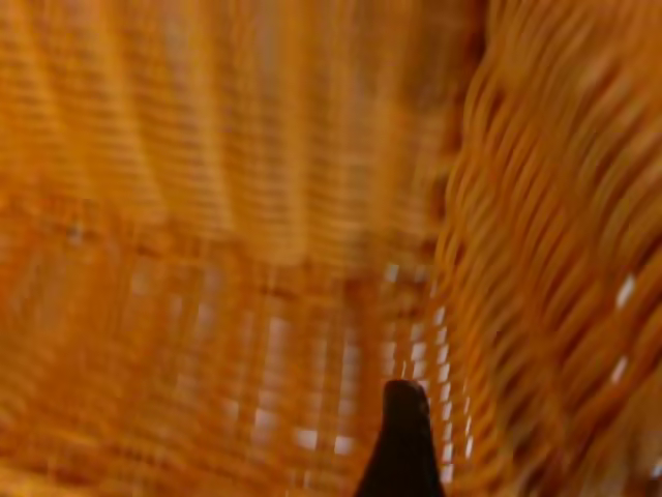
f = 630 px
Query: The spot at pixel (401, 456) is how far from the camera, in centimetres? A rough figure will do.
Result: 10 cm
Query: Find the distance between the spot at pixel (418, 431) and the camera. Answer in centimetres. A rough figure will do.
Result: 10 cm
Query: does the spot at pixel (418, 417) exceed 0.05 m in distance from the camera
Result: yep
